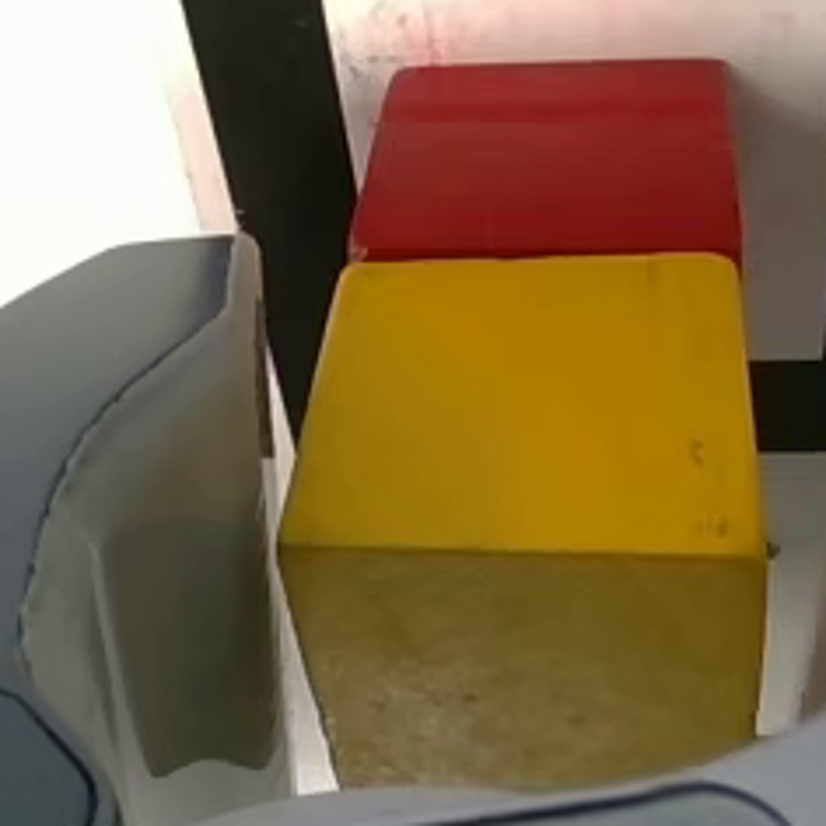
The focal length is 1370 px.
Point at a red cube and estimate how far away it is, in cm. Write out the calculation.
Position in the image: (544, 159)
Opposite edges: (369, 161), (733, 161)
Size in pixels = 733 − 369 = 364 px
True size ≈ 4.0 cm
Depth = focal length × true size ÷ size in pixels = 1370 × 4.0 ÷ 364 = 15.1 cm
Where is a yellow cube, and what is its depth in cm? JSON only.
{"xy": [530, 407], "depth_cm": 12.3}
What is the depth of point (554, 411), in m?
0.122
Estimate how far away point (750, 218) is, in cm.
17.7
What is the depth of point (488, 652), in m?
0.118
